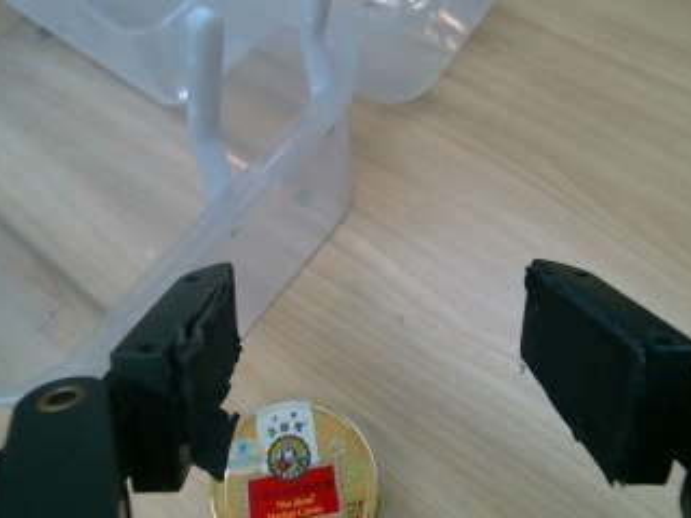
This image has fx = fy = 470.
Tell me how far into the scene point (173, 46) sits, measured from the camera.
Estimated at 33.5 cm.

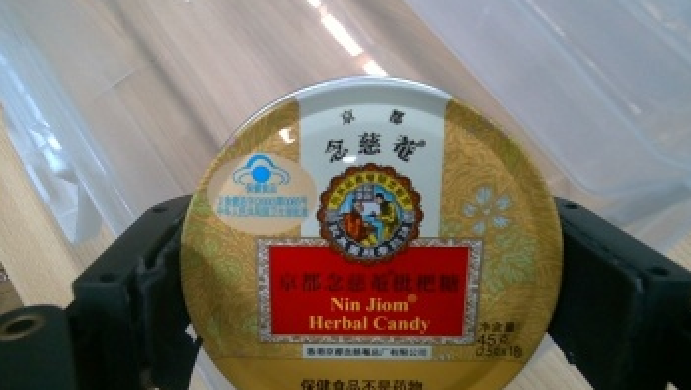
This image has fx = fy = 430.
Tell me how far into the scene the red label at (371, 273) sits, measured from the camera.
Estimated at 6.7 cm.

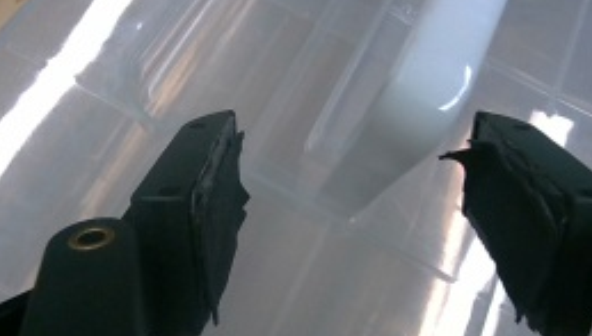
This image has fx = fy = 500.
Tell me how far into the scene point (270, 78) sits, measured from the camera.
Estimated at 32.4 cm.

